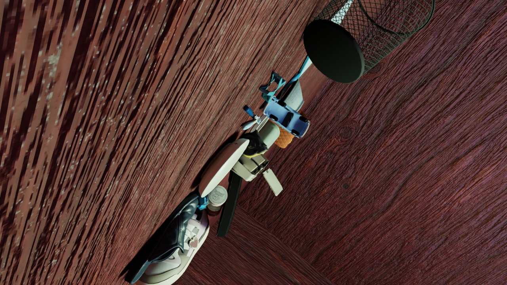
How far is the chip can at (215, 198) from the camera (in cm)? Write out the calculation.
Opposite edges: (224, 187), (208, 214)
Real size parallel to the image plane ≈ 9.3 cm
Size in the image = √((224 - 208)² + (214 - 187)²) = 31 px
Focal length ≈ 360 px
Distance from the camera = focal length · real size / size in the image = 360 · 9.3 / 31 = 108.0 cm
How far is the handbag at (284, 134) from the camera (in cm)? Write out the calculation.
Opposite edges: (300, 110), (279, 147)
Real size parallel to the image plane ≈ 14.8 cm
Size in the image = √((300 - 279)² + (147 - 110)²) = 43 px
Distance from the camera = focal length · real size / size in the image = 360 · 14.8 / 43 = 123.9 cm
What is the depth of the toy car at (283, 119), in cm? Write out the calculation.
Opposite edges: (266, 104), (306, 131)
Real size parallel to the image plane ≈ 12.9 cm
Size in the image = √((306 - 266)² + (131 - 104)²) = 48 px
Distance from the camera = focal length · real size / size in the image = 360 · 12.9 / 48 = 96.8 cm
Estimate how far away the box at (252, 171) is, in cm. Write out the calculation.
Opposite edges: (234, 165), (282, 189)
Real size parallel to the image plane ≈ 15.8 cm
Size in the image = √((282 - 234)² + (189 - 165)²) = 54 px
Distance from the camera = focal length · real size / size in the image = 360 · 15.8 / 54 = 105.3 cm
